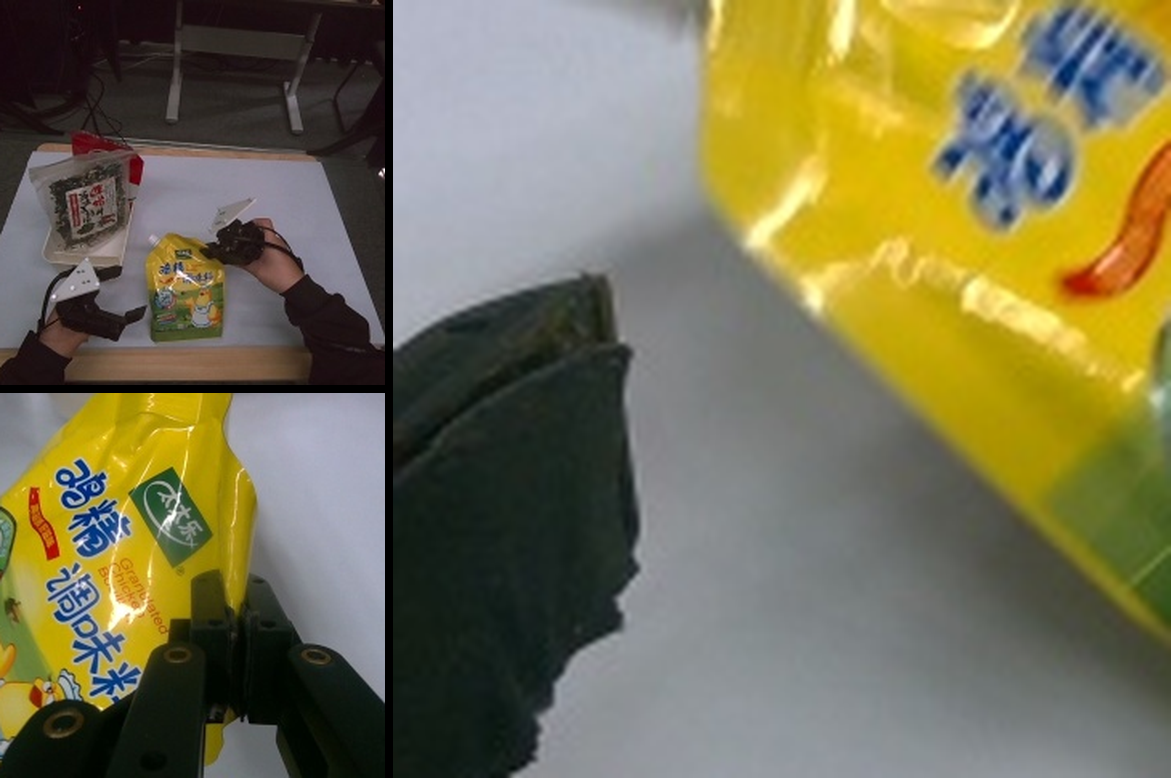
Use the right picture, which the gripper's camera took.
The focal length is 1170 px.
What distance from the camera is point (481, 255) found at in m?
0.26

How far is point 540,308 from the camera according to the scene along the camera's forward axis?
84mm

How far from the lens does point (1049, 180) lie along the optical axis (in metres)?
0.16

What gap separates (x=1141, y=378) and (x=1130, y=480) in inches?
0.54

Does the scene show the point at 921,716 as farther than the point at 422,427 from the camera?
Yes

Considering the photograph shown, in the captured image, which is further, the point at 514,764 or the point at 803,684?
the point at 803,684

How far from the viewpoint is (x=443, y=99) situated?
0.30 meters

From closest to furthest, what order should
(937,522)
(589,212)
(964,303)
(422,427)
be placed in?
(422,427) < (964,303) < (937,522) < (589,212)

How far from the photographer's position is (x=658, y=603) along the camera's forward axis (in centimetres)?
19.7

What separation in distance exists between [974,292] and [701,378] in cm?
8.9

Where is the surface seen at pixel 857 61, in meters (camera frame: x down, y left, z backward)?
(-0.046, -0.011, -0.164)

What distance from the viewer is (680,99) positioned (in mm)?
299

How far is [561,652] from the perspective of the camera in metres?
0.09

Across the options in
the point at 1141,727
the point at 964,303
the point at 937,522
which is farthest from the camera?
the point at 937,522

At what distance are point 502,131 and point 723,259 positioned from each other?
2.73 inches

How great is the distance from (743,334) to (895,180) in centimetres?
8.6

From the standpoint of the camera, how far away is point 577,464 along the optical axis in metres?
0.08

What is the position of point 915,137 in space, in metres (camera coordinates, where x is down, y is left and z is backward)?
(-0.035, -0.019, -0.161)

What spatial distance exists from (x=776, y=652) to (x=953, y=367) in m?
0.06

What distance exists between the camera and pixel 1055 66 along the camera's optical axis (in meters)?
0.17

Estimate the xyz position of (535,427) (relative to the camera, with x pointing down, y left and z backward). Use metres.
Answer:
(0.002, 0.015, -0.079)

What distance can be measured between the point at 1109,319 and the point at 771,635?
75 millimetres

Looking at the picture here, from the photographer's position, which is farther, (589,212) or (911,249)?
(589,212)
